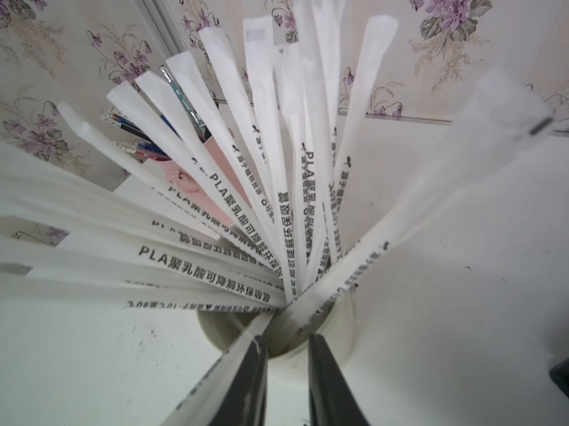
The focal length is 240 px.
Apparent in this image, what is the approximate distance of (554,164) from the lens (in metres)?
0.261

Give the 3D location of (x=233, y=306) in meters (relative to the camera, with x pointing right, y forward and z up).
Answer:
(-0.032, 0.153, -0.056)

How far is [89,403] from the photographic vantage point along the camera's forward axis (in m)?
0.243

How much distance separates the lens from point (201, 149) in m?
0.146

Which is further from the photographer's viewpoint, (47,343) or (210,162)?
(47,343)

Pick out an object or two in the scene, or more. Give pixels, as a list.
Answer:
- container [342,332]

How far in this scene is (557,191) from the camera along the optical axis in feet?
0.797

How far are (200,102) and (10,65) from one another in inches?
18.73

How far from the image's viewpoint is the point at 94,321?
0.982 ft

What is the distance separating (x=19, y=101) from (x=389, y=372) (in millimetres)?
630

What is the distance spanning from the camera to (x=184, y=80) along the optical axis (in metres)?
0.136

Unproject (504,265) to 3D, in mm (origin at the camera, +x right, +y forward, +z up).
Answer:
(198, 217, -44)

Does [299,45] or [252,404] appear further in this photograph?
[299,45]

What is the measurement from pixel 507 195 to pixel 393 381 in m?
0.215

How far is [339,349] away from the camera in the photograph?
160 millimetres

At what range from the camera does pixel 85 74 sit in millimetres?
446

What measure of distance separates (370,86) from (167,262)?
0.422ft

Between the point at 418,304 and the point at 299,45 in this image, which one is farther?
the point at 418,304
